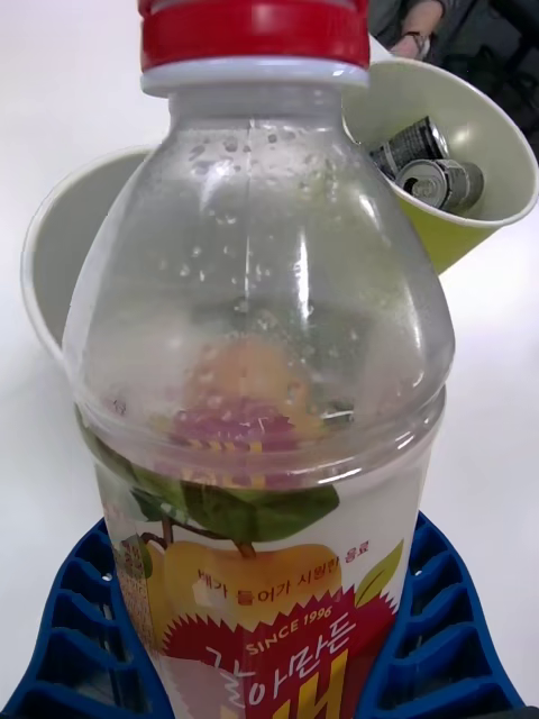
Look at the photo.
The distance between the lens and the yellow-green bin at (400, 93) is 0.447 m.
